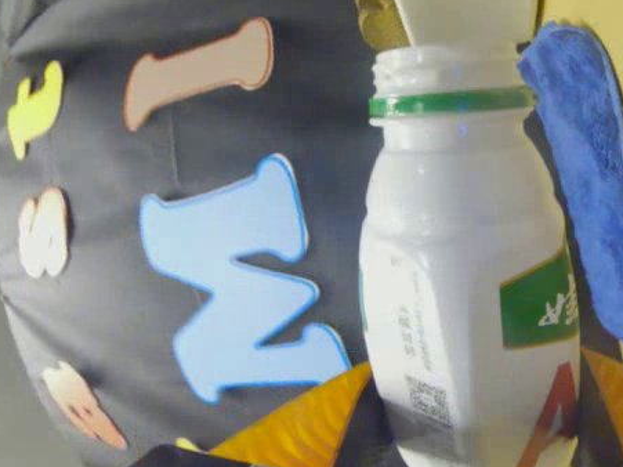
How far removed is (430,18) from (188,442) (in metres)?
0.87

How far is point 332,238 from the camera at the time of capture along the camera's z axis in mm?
600

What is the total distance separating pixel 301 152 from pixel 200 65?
0.28 m

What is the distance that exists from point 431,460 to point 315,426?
40 mm

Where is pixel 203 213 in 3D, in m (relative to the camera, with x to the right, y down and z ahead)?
(-0.171, -0.030, 0.684)

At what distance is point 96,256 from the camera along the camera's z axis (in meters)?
0.81

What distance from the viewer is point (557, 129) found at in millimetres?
407

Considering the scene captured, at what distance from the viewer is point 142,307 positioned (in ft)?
2.46

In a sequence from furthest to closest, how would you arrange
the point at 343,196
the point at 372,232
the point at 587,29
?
the point at 343,196
the point at 587,29
the point at 372,232

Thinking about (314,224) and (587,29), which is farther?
(314,224)

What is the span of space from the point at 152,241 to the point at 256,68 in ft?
1.19

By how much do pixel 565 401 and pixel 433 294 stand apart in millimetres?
57

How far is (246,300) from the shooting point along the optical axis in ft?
2.14

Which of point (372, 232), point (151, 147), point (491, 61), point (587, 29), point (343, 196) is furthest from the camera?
point (151, 147)

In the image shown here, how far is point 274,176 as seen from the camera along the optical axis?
2.064 feet

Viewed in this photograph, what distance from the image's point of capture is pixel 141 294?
0.75 m

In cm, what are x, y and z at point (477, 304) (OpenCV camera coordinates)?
(3.5, 1.8, 9.1)

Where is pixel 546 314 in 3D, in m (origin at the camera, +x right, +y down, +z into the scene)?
(0.053, 0.023, 0.092)

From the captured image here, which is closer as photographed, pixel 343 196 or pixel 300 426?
pixel 300 426

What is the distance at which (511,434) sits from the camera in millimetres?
101

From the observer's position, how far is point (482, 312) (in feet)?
0.30

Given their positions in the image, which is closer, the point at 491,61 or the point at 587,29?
the point at 491,61
